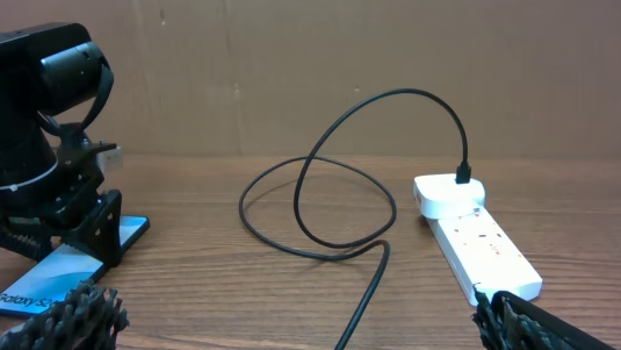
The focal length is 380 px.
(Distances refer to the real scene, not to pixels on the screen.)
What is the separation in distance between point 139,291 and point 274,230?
15.4 centimetres

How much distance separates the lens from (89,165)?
360 millimetres

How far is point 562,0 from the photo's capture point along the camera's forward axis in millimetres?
502

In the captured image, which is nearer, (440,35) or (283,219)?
(283,219)

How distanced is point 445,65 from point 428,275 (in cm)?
33.1

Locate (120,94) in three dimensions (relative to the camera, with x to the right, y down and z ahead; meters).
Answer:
(-0.319, -0.134, 0.623)

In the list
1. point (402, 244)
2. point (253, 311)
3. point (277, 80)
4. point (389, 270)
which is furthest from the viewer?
point (277, 80)

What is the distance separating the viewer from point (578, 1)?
1.645ft

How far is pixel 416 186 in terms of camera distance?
433 mm

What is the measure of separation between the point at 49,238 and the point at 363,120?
1.469 ft

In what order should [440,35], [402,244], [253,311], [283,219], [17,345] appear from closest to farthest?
[17,345]
[253,311]
[402,244]
[283,219]
[440,35]

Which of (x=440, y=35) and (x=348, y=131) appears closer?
(x=440, y=35)

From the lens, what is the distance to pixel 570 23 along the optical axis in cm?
51.5

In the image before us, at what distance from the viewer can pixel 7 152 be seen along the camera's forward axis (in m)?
0.290

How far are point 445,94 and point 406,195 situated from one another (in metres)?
0.182

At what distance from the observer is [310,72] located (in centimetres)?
57.7

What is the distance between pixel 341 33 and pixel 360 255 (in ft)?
1.075

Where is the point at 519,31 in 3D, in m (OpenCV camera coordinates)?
(0.293, -0.200, 0.525)

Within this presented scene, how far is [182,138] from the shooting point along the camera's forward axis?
0.648m

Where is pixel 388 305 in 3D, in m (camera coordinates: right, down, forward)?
(0.068, 0.114, 0.331)

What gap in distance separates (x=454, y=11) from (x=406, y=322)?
0.424 m

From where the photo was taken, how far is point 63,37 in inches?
12.00

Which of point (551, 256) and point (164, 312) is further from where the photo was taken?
point (551, 256)
